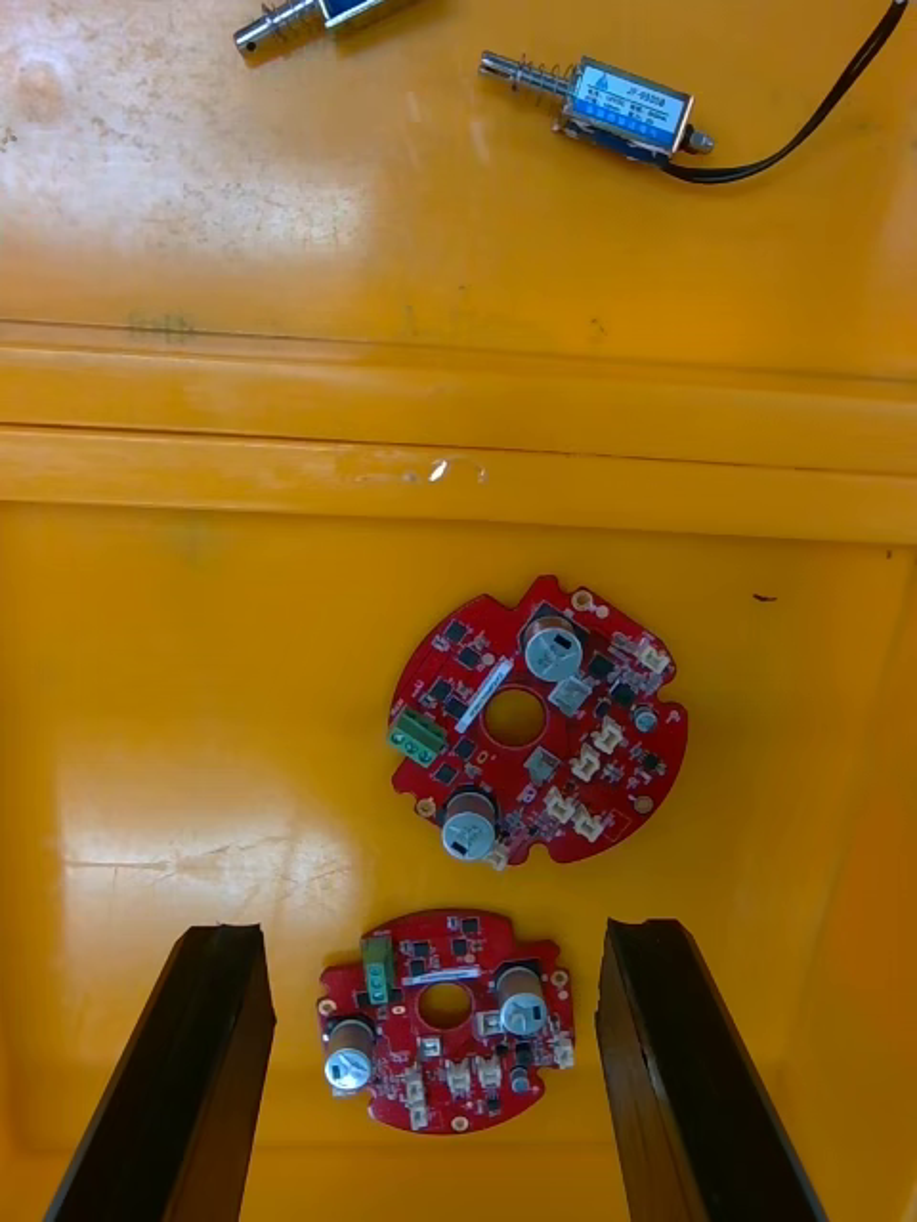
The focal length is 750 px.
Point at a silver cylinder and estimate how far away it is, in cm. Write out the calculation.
Location: (520, 999)
Opposite edges: (500, 1004), (543, 998)
Span in pixels = sqrt((543 - 500)^2 + (1004 - 998)^2) = 43 px
Real span: about 1.5 cm
Distance = focal length * real span / span in pixels = 750 * 1.5 / 43 = 26.2 cm
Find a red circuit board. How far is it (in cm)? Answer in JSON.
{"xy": [472, 951], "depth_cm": 26.5}
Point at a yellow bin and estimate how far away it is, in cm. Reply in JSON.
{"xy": [234, 371], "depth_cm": 14.7}
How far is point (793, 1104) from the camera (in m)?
0.289
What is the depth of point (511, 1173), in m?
0.299
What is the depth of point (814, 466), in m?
0.157
